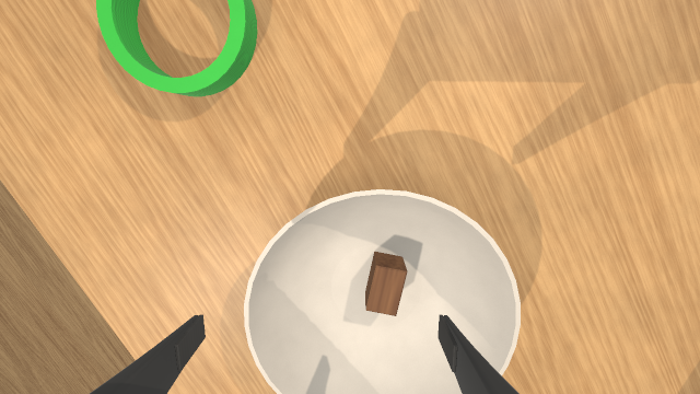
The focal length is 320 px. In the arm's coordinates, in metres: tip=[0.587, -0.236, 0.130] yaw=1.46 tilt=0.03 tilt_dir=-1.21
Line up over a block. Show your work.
Block: at (385, 284)
Spot straight below the gripper: (337, 243)
Gap right in the image ≈ 0.035 m
Gap up in the image ≈ -0.020 m
Image right, in the arm's axes = (cos(yaw), sin(yaw)) = (cos(1.46), sin(1.46)) = (0.111, 0.994)
Image up, in the arm's axes = (-sin(yaw), cos(yaw)) = (-0.994, 0.111)
Move = gap right × image right + gap up × image up = 0.035 × (0.111, 0.994) + (-0.020) × (-0.994, 0.111) = (0.024, 0.033) m
New position = tip + move = (0.587, -0.236) + (0.024, 0.033) = (0.611, -0.203) m
Distance to move = √(0.024² + 0.033²) = 0.041 m
Lined up before the move (within 0.02 m)? 0.041 ≥ 0.02, so no
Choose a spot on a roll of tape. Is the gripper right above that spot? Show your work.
Roll of tape: at (143, 68)
Spot straight below the gripper: (337, 243)
Gap right in the image ≈ -0.124 m
Gap up in the image ≈ 0.127 m
Image right, in the arm's axes = (cos(yaw), sin(yaw)) = (cos(1.46), sin(1.46)) = (0.111, 0.994)
Image up, in the arm's axes = (-sin(yaw), cos(yaw)) = (-0.994, 0.111)
Move = gap right × image right + gap up × image up = -0.124 × (0.111, 0.994) + 0.127 × (-0.994, 0.111) = (-0.140, -0.109) m
New position = tip + move = (0.587, -0.236) + (-0.140, -0.109) = (0.447, -0.345) m
Distance to move = √((-0.140)² + (-0.109)²) = 0.177 m
Lined up (within 0.02 m)? 0.177 ≥ 0.02, so no
